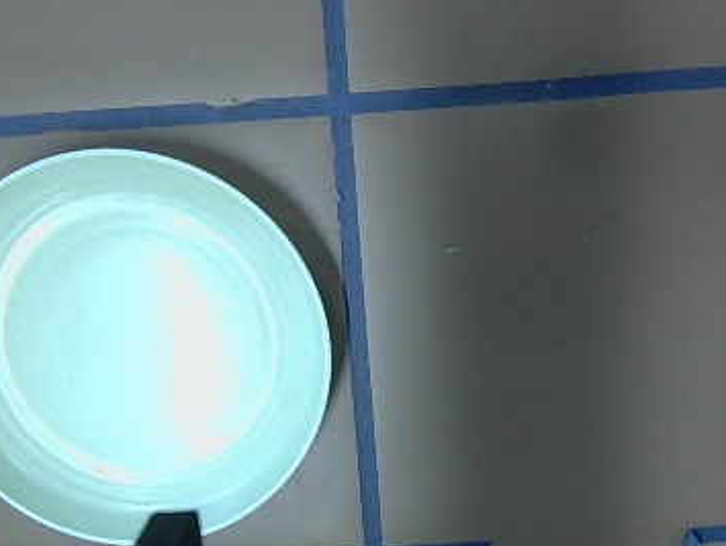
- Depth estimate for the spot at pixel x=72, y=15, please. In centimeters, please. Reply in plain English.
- The estimated depth of the spot at pixel x=72, y=15 from the camera is 45.3 cm.
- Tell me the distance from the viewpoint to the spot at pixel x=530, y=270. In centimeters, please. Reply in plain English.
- From the lens, the spot at pixel x=530, y=270 is about 46.8 cm away.
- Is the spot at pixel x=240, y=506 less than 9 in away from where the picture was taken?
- nope
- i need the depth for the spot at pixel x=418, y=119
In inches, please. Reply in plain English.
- The z-distance from the camera to the spot at pixel x=418, y=119 is 17.9 in.
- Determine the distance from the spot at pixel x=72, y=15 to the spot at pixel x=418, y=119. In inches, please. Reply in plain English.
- As the crow flies, the spot at pixel x=72, y=15 to the spot at pixel x=418, y=119 is 6.5 in.
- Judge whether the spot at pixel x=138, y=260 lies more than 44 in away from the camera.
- nope
